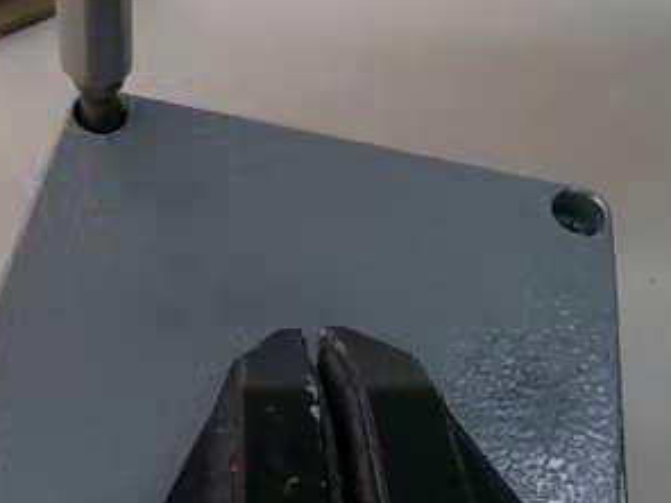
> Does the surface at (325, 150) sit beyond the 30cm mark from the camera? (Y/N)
N
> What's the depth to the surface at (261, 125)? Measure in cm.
12.3cm
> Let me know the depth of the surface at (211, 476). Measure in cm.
7.8cm
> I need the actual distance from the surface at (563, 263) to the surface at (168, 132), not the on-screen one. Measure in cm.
5.5cm
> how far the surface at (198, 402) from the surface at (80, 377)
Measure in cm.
1.4cm
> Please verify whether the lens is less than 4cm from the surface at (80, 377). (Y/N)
N
